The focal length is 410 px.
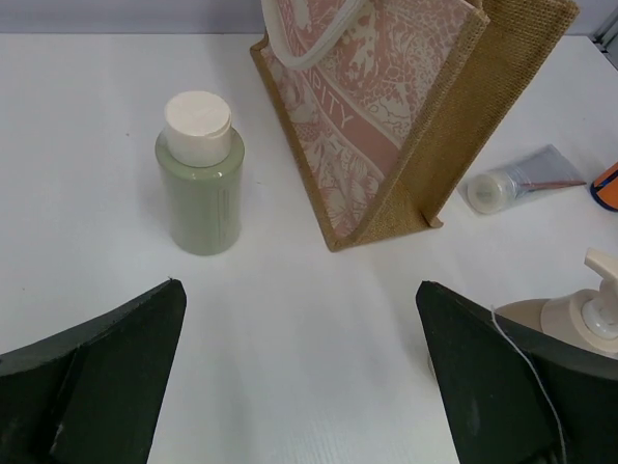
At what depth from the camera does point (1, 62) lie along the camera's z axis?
19.01 inches

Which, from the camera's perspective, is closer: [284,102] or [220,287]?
[220,287]

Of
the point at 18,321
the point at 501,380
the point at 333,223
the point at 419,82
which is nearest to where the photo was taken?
the point at 501,380

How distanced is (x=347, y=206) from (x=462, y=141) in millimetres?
123

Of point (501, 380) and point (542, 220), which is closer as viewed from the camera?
point (501, 380)

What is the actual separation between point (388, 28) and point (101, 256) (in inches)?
12.38

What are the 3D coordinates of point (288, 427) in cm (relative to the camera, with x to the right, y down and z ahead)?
(-1.7, 16.1, 32.8)

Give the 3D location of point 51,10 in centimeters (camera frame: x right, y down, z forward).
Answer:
(-33.5, -28.7, 52.6)

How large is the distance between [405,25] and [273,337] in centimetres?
27.1

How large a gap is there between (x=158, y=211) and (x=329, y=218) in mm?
178

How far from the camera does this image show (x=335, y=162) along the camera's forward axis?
416 mm

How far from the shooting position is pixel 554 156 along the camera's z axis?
0.551 meters

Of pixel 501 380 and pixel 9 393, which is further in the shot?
pixel 501 380

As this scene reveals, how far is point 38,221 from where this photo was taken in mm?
383

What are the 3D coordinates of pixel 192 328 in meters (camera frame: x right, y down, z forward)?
(-0.103, 0.086, 0.356)

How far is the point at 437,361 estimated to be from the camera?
131 mm

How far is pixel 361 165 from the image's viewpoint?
374mm

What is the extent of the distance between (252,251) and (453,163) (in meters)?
0.211

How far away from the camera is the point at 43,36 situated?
519mm

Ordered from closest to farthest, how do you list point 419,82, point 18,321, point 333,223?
1. point 419,82
2. point 18,321
3. point 333,223

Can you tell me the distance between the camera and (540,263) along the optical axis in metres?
0.466

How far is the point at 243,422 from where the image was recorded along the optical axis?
323 millimetres

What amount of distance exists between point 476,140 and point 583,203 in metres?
0.288
